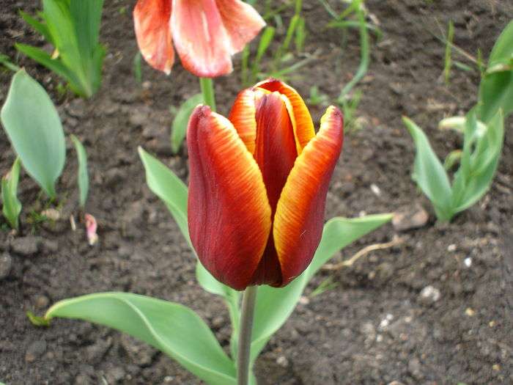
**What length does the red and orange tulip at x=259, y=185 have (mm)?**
68 millimetres

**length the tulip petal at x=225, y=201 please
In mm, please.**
60 millimetres

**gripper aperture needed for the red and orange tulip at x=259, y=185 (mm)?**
44 millimetres

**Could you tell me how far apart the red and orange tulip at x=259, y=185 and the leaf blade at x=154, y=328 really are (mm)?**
121 millimetres

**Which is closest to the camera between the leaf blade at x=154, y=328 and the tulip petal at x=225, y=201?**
the tulip petal

